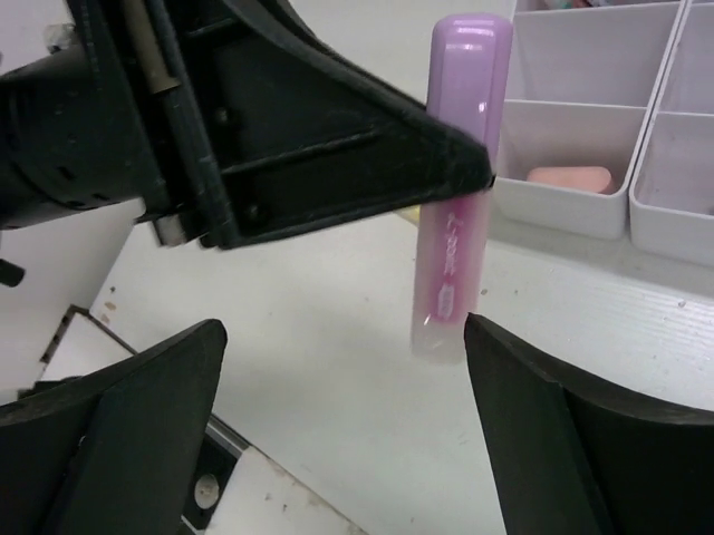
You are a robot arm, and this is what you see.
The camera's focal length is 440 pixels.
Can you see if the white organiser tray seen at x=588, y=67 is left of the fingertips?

no

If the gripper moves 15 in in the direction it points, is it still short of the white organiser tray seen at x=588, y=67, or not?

no

